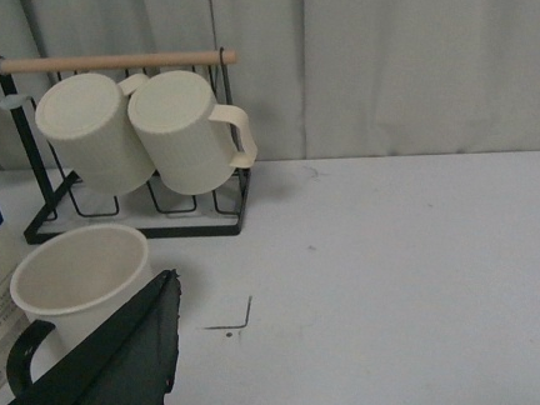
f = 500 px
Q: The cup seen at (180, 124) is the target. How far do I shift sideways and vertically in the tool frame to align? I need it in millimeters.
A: left: 128 millimetres / down: 113 millimetres
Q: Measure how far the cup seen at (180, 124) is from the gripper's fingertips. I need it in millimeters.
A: 346 millimetres
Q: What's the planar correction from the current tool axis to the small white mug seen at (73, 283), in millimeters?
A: left: 208 millimetres / down: 213 millimetres
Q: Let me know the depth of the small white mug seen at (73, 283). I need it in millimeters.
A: 396 millimetres
